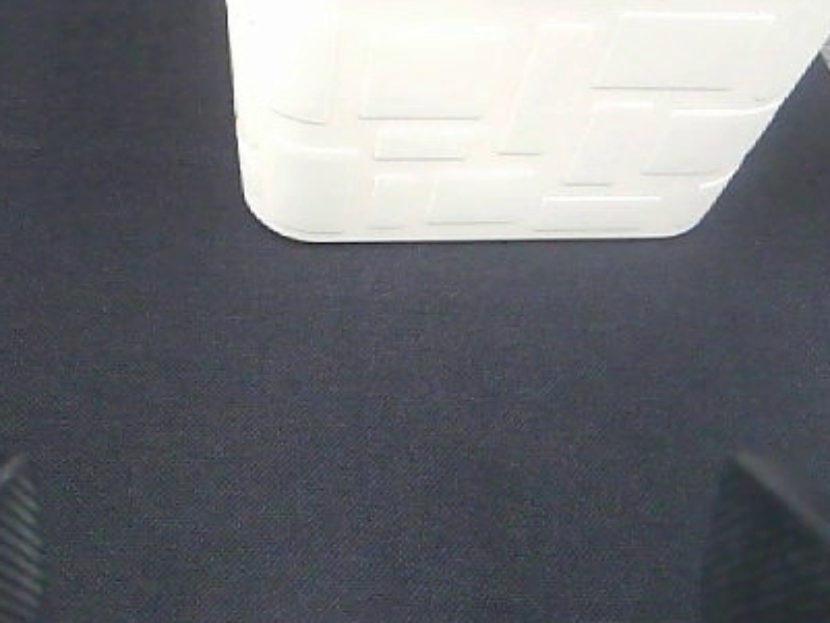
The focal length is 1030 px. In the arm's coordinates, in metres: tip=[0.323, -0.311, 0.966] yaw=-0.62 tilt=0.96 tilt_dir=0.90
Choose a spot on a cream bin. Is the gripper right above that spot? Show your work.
Cream bin: at (561, 27)
Going straight down, the gripper lands: below the image
Offset right in the image ≈ 0.076 m
Offset up in the image ≈ 0.215 m
Image right, in the arm's axes = (cos(yaw), sin(yaw)) = (cos(-0.62), sin(-0.62)) = (0.814, -0.581)
Image up, in the arm's axes = (-sin(yaw), cos(yaw)) = (0.581, 0.814)
Move = offset right × image right + offset up × image up = 0.076 × (0.814, -0.581) + 0.215 × (0.581, 0.814) = (0.187, 0.131) m
Target = tip + move = (0.323, -0.311) + (0.187, 0.131) = (0.510, -0.180) m
Distance to move = √(0.187² + 0.131²) = 0.228 m
Lined up (within 0.02 m)? 0.228 ≥ 0.02, so no
